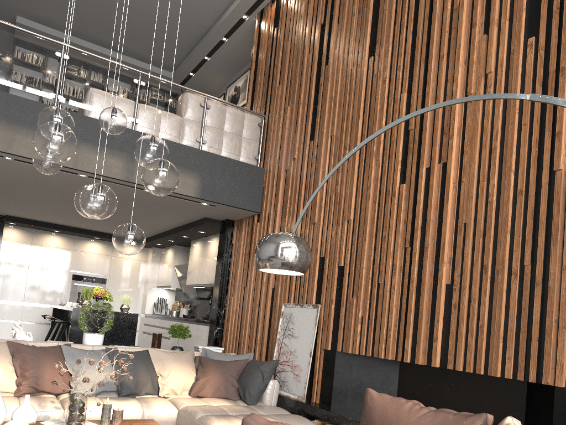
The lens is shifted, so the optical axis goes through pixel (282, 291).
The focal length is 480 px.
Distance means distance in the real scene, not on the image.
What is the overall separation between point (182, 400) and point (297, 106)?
3.74 meters

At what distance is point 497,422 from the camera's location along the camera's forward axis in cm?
369

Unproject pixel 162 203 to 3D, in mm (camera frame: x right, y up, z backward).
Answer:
(-1597, 1167, -6425)

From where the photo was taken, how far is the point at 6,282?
898 cm

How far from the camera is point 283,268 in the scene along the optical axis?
2546 millimetres

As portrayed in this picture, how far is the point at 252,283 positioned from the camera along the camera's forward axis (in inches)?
251

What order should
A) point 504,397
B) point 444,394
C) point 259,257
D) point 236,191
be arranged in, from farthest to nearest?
point 236,191 > point 444,394 > point 504,397 > point 259,257

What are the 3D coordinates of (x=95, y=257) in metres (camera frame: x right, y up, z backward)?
(-3.79, 0.69, -9.80)

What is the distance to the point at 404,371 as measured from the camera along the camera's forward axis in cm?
454

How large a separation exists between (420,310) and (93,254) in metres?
7.77

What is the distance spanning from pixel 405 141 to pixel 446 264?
1.25m

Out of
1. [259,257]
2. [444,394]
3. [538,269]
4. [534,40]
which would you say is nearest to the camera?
[259,257]

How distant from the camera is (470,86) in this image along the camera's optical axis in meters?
3.70

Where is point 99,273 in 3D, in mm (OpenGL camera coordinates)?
(-3728, 360, -9843)

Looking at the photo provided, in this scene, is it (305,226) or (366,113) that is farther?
(305,226)

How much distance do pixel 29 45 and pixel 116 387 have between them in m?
3.66

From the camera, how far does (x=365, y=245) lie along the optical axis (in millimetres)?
4505

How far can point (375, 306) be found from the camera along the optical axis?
14.2 ft

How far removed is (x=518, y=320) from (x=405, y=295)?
3.31 feet

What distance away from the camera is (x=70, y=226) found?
914 centimetres

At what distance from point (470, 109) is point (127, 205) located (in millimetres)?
4720

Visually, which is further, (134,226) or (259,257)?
(134,226)

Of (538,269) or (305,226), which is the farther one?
(305,226)
